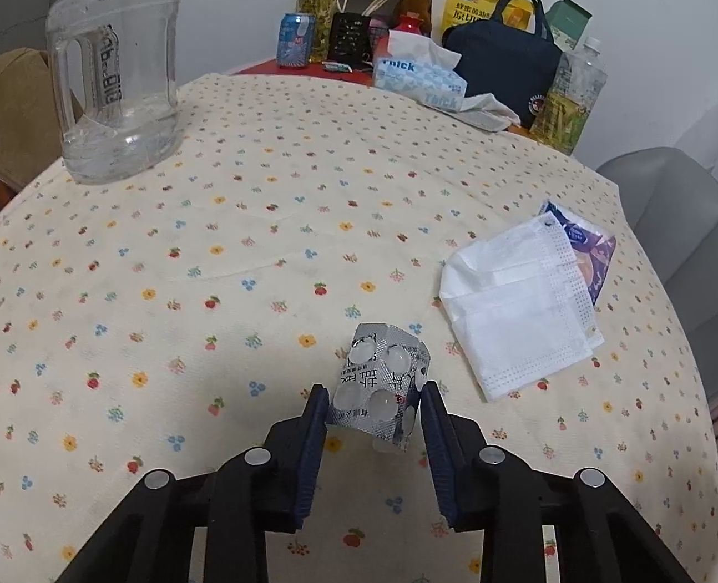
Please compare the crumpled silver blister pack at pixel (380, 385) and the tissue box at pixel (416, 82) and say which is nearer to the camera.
crumpled silver blister pack
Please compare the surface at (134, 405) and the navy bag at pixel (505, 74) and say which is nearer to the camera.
surface at (134, 405)
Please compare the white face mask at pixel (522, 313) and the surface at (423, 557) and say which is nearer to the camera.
surface at (423, 557)
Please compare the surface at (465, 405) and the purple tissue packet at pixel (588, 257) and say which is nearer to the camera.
surface at (465, 405)
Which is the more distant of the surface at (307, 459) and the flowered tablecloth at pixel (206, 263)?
flowered tablecloth at pixel (206, 263)
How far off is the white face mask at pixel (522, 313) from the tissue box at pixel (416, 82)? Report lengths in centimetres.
41.2
